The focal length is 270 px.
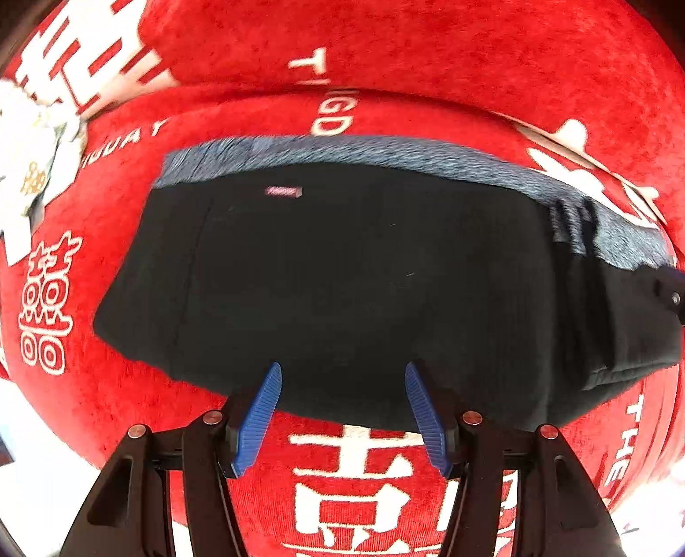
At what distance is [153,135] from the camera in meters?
0.233

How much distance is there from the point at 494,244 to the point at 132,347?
267 mm

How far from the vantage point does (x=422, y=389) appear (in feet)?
0.293

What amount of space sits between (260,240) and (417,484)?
194 millimetres

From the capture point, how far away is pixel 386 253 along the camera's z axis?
0.160 meters

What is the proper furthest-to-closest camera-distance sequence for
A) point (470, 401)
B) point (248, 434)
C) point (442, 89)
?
point (442, 89) > point (470, 401) > point (248, 434)

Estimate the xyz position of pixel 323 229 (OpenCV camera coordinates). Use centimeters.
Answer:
(-1.2, -3.0, 16.6)

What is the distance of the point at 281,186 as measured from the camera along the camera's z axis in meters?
0.175

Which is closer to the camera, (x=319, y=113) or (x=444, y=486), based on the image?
(x=444, y=486)

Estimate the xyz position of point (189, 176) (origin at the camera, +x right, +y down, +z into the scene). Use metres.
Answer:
(-0.129, -0.088, 0.192)

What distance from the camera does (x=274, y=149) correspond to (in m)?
0.188

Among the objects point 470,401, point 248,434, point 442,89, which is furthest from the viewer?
point 442,89

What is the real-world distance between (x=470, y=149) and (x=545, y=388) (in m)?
0.177

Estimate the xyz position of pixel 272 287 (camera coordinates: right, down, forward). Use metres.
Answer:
(-0.042, 0.005, 0.158)

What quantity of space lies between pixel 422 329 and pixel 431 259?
42 mm

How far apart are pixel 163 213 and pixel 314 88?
0.188 metres

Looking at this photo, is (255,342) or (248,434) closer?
(248,434)

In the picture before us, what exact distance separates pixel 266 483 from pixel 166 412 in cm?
10.1

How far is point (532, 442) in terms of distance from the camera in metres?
0.059

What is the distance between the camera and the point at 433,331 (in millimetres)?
147

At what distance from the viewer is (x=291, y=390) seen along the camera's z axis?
143 mm

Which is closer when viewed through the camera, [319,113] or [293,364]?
[293,364]

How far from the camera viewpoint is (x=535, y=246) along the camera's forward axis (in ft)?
0.514
